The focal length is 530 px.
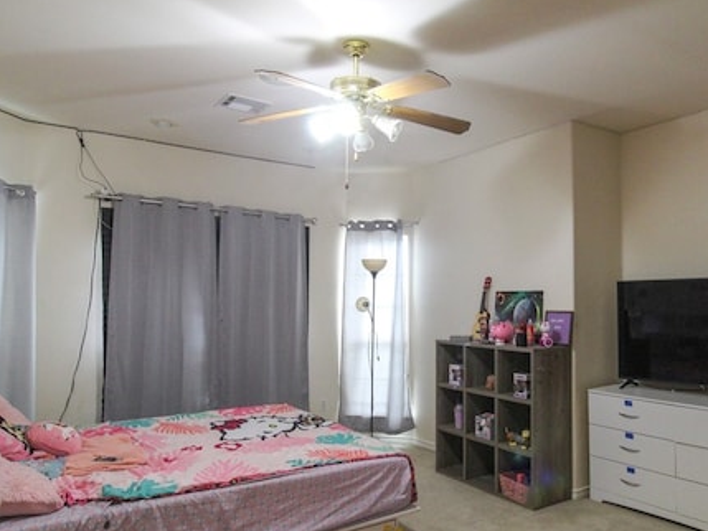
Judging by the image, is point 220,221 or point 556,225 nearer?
point 556,225

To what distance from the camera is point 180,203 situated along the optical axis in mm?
4447

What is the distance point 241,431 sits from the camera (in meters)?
3.32

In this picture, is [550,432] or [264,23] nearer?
[264,23]

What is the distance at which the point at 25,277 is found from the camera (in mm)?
3868

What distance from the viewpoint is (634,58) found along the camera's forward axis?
8.70 feet

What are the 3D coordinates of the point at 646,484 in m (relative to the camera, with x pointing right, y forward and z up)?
(1.85, 3.06, -1.39)

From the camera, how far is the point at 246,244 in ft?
15.4

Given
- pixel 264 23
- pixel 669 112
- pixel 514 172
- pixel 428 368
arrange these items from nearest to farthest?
pixel 264 23
pixel 669 112
pixel 514 172
pixel 428 368

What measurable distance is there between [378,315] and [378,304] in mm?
113

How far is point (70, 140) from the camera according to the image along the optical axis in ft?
13.8

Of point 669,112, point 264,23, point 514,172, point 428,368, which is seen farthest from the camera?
point 428,368

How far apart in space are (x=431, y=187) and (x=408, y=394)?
201cm

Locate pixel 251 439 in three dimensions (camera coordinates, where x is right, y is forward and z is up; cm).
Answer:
(-58, 312, -102)

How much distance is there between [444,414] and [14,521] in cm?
300

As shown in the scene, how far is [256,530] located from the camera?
2393 millimetres

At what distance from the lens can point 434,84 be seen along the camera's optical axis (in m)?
2.22

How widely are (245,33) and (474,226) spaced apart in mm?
2499

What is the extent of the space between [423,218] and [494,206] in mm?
937

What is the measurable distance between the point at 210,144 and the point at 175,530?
3.09 m

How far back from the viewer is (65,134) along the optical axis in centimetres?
420

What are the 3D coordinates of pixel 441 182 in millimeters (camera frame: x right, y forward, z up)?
(825, 4841, 766)

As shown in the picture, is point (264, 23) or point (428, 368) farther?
point (428, 368)
